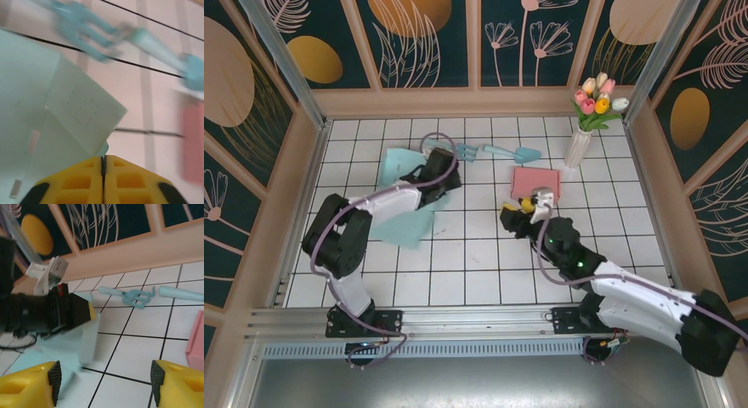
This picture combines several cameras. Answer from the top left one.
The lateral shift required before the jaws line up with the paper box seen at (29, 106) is 7.7 cm to the left.
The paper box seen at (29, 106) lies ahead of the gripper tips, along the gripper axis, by 8.7 cm.
